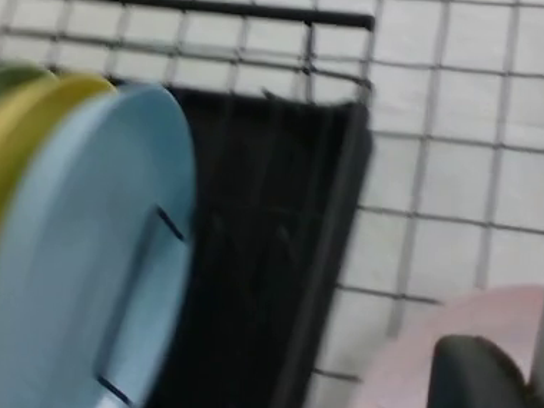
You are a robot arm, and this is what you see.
How far into the scene is the point at (440, 374), counting from the camera (cm)? Leave out the unit.
Answer: 11.3
Can you tell if the point at (494, 355) is closer to the camera than the point at (458, 317)? True or false?
Answer: true
Range to the point at (458, 361) (cm)? Leave out the unit.
Answer: 10.7
What's the 3D distance the point at (440, 374) to the point at (458, 361) (cm)? Leave out the unit.
Answer: 0.7
